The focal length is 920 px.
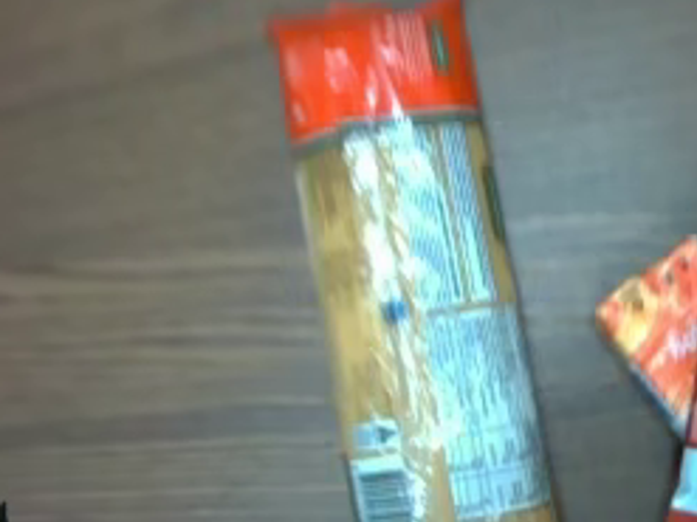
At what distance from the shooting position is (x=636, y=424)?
383mm

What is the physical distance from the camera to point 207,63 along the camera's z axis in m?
0.440

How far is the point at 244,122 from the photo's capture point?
17.06 inches

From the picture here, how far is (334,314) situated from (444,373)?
0.054 meters

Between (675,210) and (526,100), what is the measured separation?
0.272 feet

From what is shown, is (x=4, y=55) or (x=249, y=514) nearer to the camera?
(x=249, y=514)

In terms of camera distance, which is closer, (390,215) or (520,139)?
(390,215)

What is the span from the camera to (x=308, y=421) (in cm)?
41.3

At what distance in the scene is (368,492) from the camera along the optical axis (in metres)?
0.377

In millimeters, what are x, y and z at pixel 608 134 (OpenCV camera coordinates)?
(116, -57, 397)

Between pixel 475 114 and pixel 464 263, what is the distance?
0.068 m

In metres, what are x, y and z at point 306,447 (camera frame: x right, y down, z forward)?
(-0.017, 0.082, 0.412)

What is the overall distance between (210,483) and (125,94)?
18.6cm

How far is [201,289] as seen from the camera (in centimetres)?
42.9

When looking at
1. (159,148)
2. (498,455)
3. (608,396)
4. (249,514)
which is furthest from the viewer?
(159,148)

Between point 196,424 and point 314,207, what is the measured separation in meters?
0.113

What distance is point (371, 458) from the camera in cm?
37.6

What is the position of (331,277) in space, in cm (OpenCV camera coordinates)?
(-0.6, 0.7, 38.9)

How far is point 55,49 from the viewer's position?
0.457 meters

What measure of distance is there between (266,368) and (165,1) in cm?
18.3

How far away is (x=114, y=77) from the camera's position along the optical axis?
0.449 metres

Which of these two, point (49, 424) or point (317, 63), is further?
point (49, 424)

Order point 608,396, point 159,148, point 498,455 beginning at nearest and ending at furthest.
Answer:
1. point 498,455
2. point 608,396
3. point 159,148
